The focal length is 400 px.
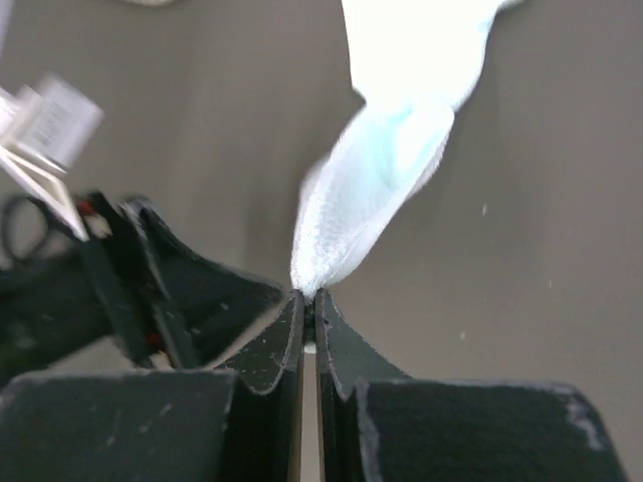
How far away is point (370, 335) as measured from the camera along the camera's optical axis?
1.141 ft

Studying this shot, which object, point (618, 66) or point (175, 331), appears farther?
point (618, 66)

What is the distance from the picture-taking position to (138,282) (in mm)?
217

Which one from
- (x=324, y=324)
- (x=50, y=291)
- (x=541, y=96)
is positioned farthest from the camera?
(x=541, y=96)

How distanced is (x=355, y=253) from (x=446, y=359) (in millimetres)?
216

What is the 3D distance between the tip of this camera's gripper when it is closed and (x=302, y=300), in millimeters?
21

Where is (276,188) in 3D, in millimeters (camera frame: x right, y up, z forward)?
(-43, 54, 380)

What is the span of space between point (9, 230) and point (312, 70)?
0.399m

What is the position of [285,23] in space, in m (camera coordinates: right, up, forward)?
(-0.036, 0.222, 0.392)

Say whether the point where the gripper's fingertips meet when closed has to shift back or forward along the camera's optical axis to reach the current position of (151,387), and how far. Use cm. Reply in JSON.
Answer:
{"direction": "back", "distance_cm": 11.6}

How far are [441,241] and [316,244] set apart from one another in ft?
0.699

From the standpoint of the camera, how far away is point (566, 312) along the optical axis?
0.312m

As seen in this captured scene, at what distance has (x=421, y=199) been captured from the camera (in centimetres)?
34.6

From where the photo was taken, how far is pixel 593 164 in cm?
31.5

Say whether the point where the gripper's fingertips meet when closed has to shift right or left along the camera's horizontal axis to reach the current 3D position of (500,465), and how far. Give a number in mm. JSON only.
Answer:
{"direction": "right", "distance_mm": 17}

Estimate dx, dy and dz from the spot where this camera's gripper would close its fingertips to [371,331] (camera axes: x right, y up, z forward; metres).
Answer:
(0.048, -0.057, 0.199)

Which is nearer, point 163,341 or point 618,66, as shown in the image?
point 163,341

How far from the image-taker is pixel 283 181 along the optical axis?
379 millimetres

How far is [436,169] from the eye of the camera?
34.5cm

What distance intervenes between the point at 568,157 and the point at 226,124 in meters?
0.313

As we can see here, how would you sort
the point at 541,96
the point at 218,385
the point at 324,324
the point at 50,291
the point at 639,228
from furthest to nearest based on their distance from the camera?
the point at 541,96
the point at 639,228
the point at 50,291
the point at 324,324
the point at 218,385

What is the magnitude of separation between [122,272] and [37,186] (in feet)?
0.194

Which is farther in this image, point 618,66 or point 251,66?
point 251,66

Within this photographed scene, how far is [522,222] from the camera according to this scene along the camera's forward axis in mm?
325

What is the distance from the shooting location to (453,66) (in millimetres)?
338

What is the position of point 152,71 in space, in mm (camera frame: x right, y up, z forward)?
(-185, 189, 428)

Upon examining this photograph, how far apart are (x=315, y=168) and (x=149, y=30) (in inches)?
10.12
